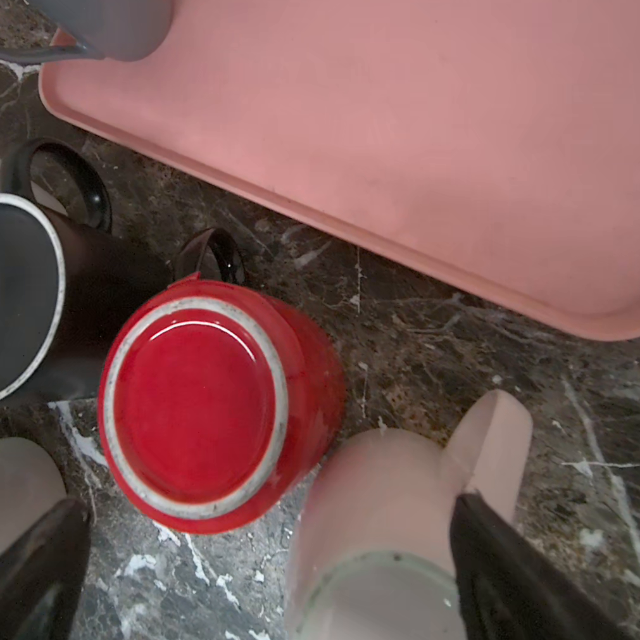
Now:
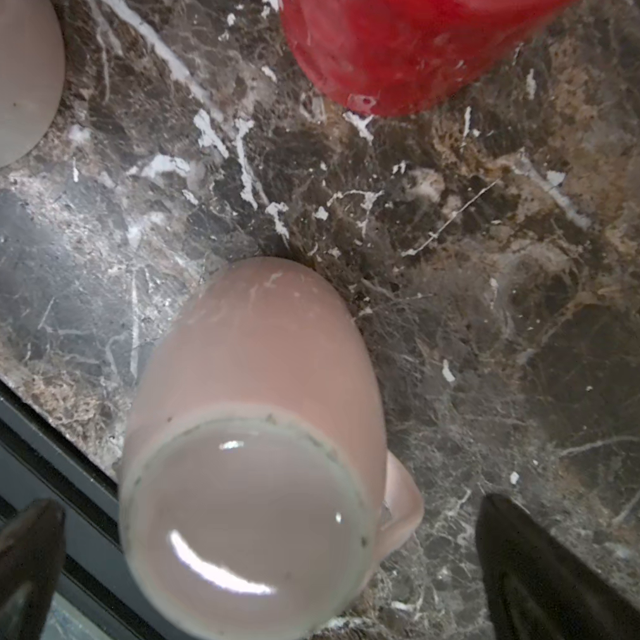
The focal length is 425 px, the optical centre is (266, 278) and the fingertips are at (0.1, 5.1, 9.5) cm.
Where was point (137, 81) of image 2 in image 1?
[112, 503]
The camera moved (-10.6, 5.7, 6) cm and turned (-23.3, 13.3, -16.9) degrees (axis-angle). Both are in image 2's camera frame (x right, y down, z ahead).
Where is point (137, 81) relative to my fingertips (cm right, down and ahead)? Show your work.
In image 1: (112, 503)
Lens distortion: small, but non-square pixels can throw off triangulation
Estimated depth: about 17.1 cm
Right of the camera: about -5.2 cm
Down from the camera: about -7.4 cm
Offset = (right, down, depth) - fingertips = (-5.2, -7.4, 17.1) - (0.1, 5.1, 9.5) = (-5.3, -12.5, 7.6) cm
Would the fingertips close on that exact spot? no
